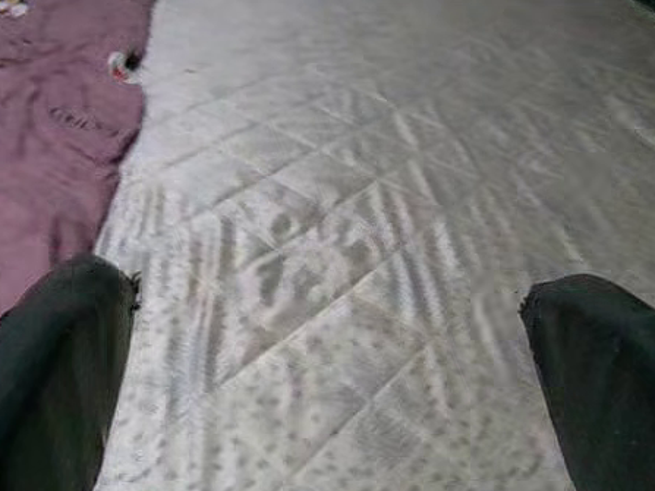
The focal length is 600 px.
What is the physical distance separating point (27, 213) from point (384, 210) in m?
0.394

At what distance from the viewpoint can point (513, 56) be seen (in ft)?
3.754

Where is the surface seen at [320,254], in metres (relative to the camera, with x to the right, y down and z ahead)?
(-0.009, 0.010, 0.641)

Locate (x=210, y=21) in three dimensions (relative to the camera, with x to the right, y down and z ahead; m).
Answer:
(-0.219, -0.414, 1.106)

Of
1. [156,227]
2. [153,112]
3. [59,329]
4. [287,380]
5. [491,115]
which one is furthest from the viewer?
[491,115]

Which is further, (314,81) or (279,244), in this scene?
(314,81)

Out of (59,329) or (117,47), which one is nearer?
(59,329)

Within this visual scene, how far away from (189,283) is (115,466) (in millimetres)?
201

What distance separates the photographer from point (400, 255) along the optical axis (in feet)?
2.158

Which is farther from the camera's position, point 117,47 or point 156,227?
point 117,47

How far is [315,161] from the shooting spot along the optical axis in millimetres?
780

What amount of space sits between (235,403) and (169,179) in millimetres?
331

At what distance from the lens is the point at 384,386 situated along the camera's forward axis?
0.518 meters

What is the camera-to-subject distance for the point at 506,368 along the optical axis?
553 mm

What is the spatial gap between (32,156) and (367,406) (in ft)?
1.592

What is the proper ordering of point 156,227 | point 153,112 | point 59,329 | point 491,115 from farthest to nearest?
point 491,115, point 153,112, point 156,227, point 59,329

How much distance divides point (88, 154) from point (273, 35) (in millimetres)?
503

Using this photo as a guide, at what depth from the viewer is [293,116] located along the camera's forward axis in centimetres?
86.5

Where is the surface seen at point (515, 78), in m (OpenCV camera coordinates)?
(0.321, -0.287, 1.068)

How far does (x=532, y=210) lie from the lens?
0.760 m

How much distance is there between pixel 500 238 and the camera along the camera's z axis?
27.75 inches

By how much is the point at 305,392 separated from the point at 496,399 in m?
0.165

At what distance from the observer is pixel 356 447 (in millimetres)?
470
